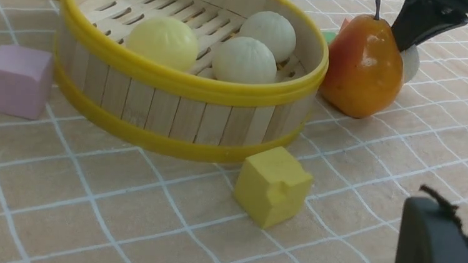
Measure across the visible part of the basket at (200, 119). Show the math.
Real size ≈ 19.9 cm
Opposite edges: (61, 17), (314, 102)
Apparent size = √((314 − 61)² + (102 − 17)²) = 267 px
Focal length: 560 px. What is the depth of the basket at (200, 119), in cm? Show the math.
Distance from the camera = focal length × real size / apparent size = 560 × 19.9 / 267 = 41.7 cm
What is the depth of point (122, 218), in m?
0.337
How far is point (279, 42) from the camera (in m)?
0.479
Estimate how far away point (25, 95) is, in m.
0.375
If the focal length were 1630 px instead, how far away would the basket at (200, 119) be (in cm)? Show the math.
Distance from the camera = focal length × real size / apparent size = 1630 × 19.9 / 267 = 121.5 cm
